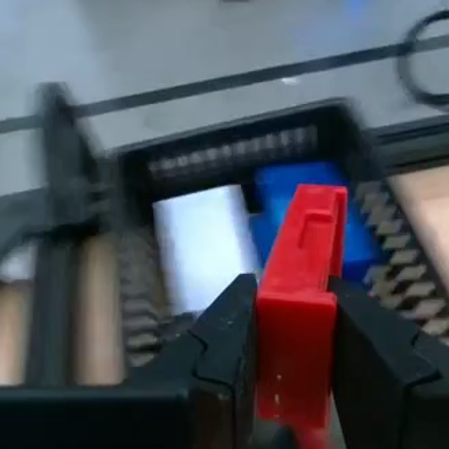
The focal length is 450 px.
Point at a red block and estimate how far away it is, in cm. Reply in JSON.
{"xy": [297, 308], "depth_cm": 8.5}
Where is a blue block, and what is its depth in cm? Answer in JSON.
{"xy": [278, 178], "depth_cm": 20.1}
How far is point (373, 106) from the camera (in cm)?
142.4
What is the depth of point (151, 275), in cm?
17.2
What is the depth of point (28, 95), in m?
1.629
